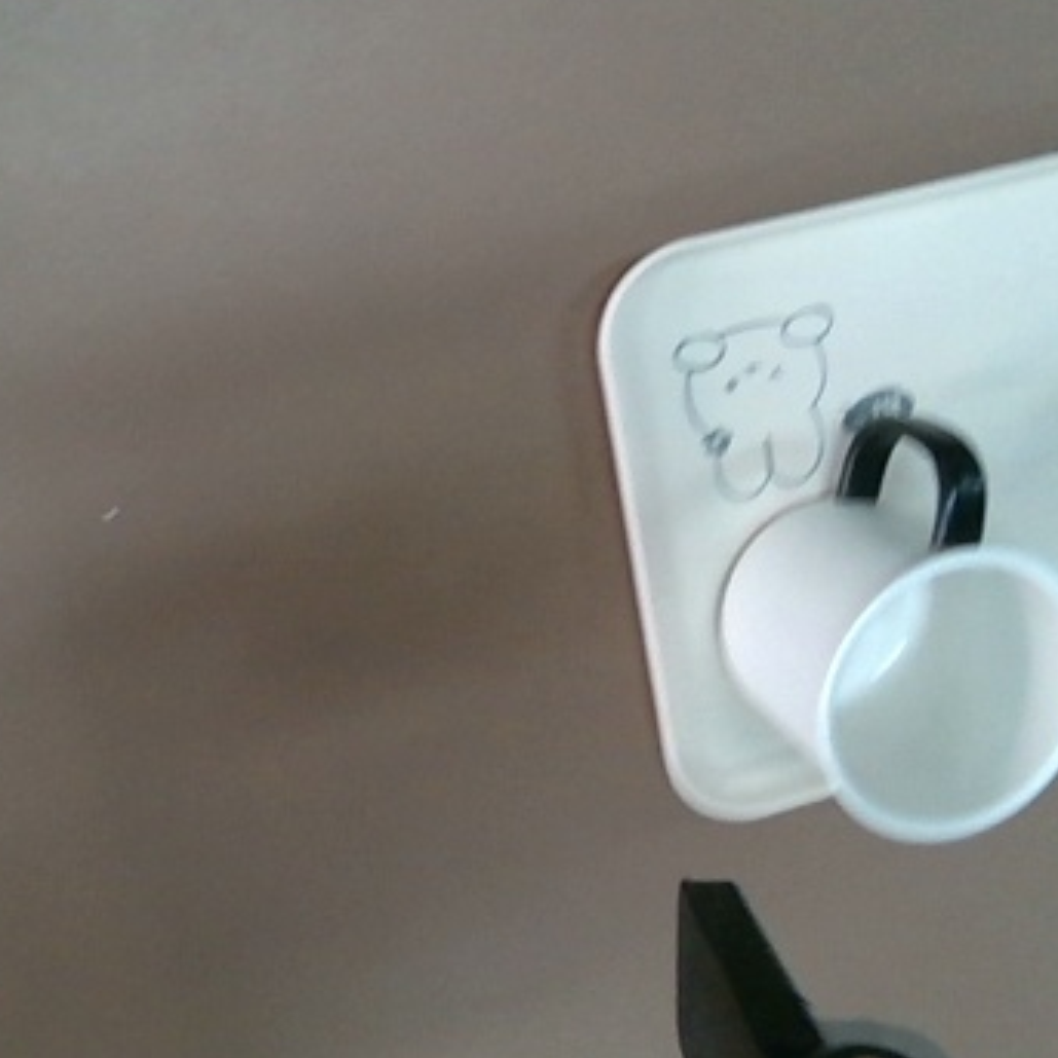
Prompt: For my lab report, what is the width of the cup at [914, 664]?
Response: 11.6 centimeters

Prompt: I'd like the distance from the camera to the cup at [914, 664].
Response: 45.4 centimeters

